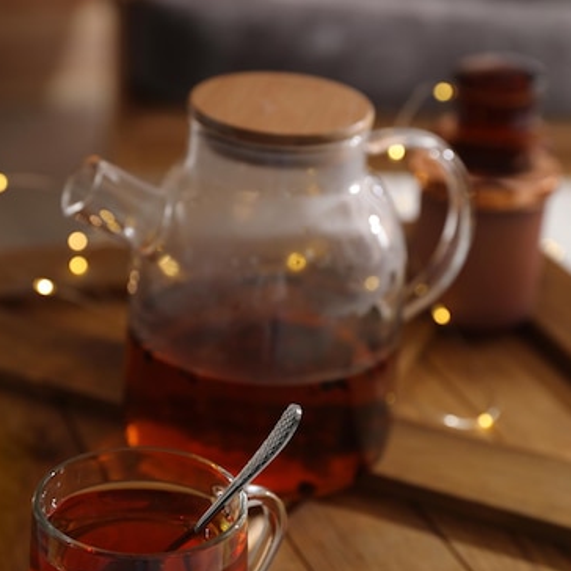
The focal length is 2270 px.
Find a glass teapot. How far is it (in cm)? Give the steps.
Position in the image: (270, 276)
Edge pixels: (264, 480), (283, 72)
Size in the image = √((283 - 264)² + (480 - 72)²) = 408 px
Physical size ≈ 15.7 cm
Depth = focal length · physical size / size in the image = 2270 · 15.7 / 408 = 87.4 cm
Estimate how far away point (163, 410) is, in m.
0.869
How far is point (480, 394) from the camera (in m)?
0.968
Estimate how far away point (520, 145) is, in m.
1.012
